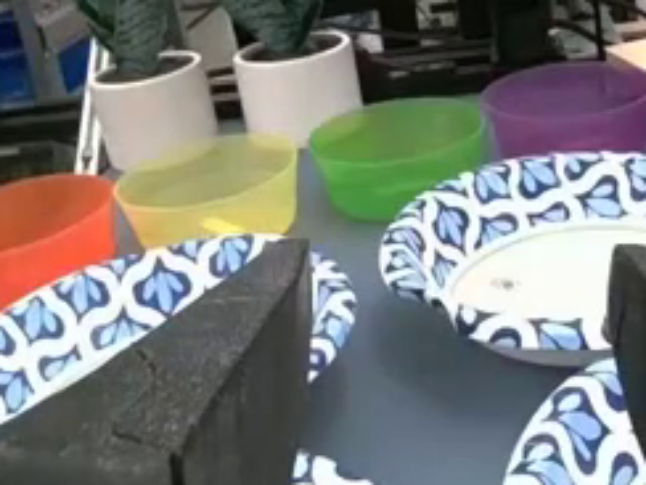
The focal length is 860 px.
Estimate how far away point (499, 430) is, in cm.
34.6
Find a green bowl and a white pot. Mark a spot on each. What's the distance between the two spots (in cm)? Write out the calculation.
Green bowl: pixel (369, 139), depth ≈ 61.3 cm
White pot: pixel (300, 91), depth ≈ 65.4 cm
Gap in the image plane ≈ 6.4 cm
Depth gap = 65.4 - 61.3 = 4.1 cm
Total distance = √(gap in the image plane² + depth gap²) = √(6.4² + 4.1²) = 7.6 cm
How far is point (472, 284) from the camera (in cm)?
45.4
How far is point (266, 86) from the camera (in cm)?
65.5
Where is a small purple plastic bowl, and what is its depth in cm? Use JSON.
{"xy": [594, 123], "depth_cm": 54.6}
